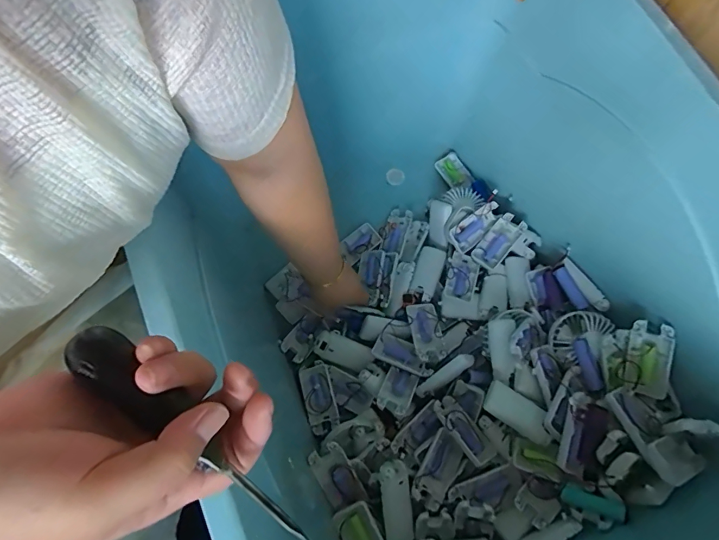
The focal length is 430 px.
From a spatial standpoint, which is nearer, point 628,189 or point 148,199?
point 148,199

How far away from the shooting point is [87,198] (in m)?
0.246

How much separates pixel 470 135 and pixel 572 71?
0.755ft

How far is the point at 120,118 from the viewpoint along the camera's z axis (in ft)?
0.755

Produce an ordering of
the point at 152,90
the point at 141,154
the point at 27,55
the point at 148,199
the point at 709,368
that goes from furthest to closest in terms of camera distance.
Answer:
the point at 709,368, the point at 148,199, the point at 141,154, the point at 152,90, the point at 27,55

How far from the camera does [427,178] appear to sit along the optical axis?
2.594ft

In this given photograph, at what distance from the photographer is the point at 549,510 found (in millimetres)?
499

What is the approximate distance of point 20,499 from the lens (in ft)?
0.515

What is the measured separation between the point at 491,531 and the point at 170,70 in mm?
545

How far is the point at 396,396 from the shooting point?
59.7 centimetres

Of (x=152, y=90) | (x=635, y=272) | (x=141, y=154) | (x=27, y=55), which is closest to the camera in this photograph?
(x=27, y=55)

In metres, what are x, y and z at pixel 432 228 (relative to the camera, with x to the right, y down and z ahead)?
(0.124, -0.070, 0.724)

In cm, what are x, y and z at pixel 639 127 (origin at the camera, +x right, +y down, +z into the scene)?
(29.4, -14.9, 44.7)

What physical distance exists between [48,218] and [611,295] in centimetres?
61.3

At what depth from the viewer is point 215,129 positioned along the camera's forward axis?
1.005ft

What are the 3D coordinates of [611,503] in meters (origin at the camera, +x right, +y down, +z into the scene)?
(0.277, 0.256, 0.468)

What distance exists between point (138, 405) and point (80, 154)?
0.131 m

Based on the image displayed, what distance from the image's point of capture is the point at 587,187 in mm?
548

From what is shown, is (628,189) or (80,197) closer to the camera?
(80,197)

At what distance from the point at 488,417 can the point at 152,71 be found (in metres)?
0.522

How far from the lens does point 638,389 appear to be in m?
0.520

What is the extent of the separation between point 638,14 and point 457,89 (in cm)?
29.3

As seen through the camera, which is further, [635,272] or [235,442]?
[635,272]
